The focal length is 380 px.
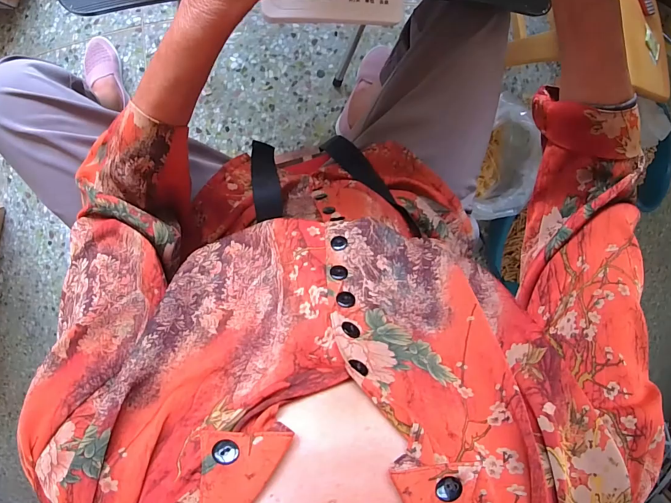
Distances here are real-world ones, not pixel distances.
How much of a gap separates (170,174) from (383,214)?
0.204 metres

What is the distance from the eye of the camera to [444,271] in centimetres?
28.1

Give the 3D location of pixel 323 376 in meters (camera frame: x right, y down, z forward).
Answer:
(-0.004, 0.064, 0.185)

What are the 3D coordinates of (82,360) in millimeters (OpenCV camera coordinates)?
(-151, 73, 188)

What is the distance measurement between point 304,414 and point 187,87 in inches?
8.79

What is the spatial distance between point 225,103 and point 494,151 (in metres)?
0.665

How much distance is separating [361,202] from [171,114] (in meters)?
0.203

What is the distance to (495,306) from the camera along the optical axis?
0.886 feet

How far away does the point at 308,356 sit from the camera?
0.209 metres

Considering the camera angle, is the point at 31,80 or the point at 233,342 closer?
the point at 233,342

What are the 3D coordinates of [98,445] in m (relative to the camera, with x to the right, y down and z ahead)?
(-0.110, 0.102, 0.142)

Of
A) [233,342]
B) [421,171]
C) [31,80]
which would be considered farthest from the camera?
[421,171]

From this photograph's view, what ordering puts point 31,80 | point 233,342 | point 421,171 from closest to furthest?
point 233,342
point 31,80
point 421,171

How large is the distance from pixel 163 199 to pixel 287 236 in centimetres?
11.8

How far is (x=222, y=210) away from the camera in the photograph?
1.309 feet

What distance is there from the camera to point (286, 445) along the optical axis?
0.147m

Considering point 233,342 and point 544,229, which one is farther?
point 544,229

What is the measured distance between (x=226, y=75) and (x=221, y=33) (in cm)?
62.3

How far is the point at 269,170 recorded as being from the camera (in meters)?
0.443

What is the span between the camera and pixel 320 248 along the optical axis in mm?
276

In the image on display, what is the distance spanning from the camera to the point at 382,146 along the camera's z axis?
0.451 meters

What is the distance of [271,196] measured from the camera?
0.395 meters

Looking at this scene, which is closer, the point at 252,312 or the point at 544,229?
the point at 252,312
